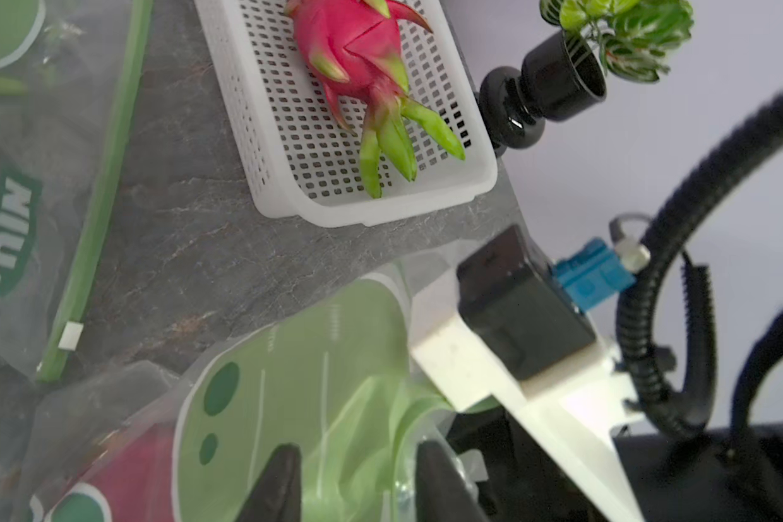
From the end effector fingertips to the dragon fruit at (346, 29) it is 36.5 cm.
